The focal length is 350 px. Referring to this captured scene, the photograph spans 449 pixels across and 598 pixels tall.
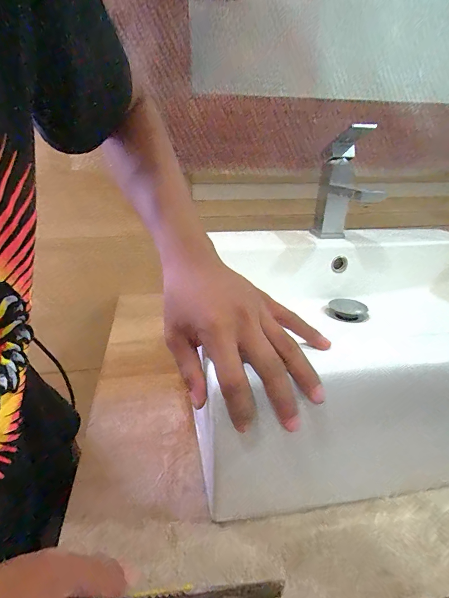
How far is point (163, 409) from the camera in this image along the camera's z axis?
422 millimetres

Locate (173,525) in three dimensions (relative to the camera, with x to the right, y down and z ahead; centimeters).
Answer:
(-4.3, 19.2, 29.3)

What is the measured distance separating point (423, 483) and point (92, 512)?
301mm

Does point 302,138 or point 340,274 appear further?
point 302,138

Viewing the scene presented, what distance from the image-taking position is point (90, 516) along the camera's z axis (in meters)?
0.298

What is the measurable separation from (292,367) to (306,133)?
1.930ft

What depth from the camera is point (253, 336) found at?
23.9cm

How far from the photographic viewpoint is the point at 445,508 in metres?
0.314

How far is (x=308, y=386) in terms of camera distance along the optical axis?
0.777ft

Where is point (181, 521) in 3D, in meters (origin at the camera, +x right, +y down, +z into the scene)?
(-0.037, 0.191, 0.297)

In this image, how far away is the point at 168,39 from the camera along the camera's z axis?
0.585 m

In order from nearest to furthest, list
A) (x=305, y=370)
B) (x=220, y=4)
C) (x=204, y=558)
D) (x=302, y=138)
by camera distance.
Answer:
(x=305, y=370), (x=204, y=558), (x=220, y=4), (x=302, y=138)

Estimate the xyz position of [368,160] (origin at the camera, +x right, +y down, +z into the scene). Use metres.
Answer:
(0.332, -0.319, 0.796)

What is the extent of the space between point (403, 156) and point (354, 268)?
1.369ft

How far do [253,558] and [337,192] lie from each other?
0.522 m

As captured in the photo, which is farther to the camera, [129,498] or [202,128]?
[202,128]

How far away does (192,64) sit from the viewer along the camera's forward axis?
1.961 feet

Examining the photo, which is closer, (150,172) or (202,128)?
(150,172)

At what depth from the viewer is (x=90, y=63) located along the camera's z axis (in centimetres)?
27.8

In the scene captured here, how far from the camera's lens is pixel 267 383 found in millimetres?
240

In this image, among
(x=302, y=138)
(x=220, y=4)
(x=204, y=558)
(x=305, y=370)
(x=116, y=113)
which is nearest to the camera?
(x=305, y=370)

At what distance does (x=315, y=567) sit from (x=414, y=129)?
2.796 feet
